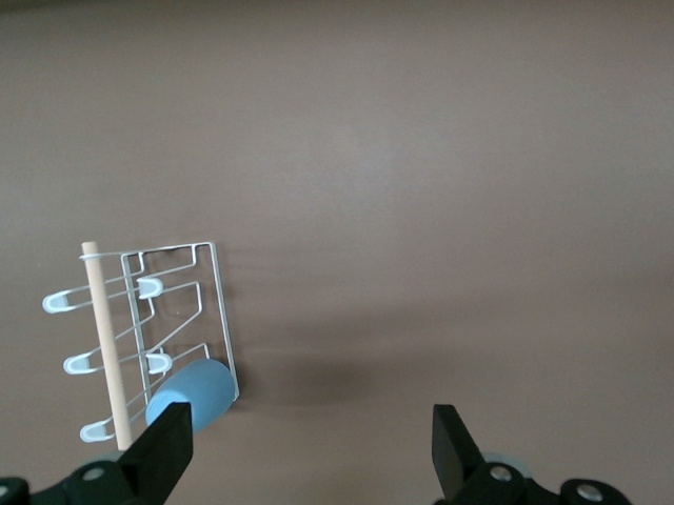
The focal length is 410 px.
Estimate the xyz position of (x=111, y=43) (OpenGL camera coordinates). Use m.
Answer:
(-0.311, 0.290, -0.549)

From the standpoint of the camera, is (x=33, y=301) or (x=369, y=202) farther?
(x=33, y=301)

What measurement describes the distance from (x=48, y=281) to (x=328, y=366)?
1.375ft

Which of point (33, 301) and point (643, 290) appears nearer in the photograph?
point (643, 290)

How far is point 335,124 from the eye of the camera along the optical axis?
542 mm

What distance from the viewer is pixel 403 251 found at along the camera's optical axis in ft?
1.81

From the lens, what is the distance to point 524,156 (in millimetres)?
533

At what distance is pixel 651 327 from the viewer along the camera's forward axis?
54.2 centimetres

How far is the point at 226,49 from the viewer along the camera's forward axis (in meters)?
0.54

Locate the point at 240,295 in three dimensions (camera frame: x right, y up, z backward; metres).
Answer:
(-0.139, -0.053, -0.569)

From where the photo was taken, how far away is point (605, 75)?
0.52 m

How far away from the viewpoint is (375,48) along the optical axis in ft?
1.74

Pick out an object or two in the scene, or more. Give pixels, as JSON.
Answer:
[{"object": "cup", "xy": [189, 399]}]

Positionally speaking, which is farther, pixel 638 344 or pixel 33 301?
pixel 33 301

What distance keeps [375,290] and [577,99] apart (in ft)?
1.19

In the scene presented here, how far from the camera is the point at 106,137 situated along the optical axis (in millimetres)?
560

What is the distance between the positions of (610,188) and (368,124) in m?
0.33

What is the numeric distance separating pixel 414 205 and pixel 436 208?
30 mm
